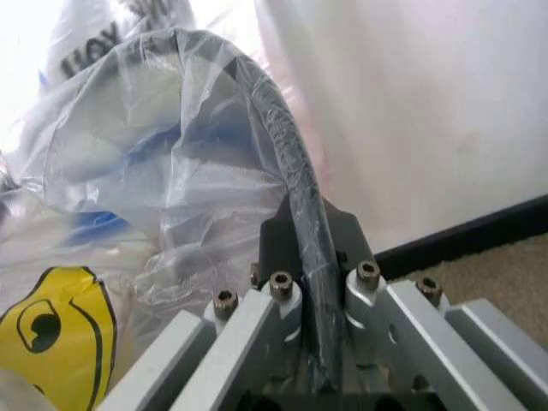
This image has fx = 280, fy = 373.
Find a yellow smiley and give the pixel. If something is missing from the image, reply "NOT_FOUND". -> <51, 326>
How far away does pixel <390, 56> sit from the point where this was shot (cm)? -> 34.8
